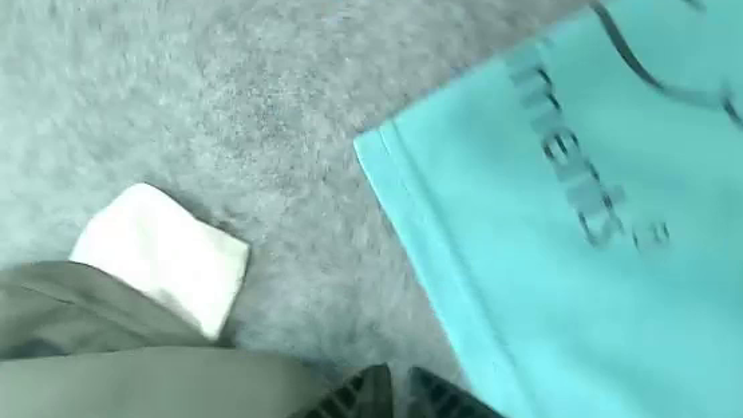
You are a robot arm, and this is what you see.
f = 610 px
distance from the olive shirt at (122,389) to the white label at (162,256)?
It comes to 0.053m.
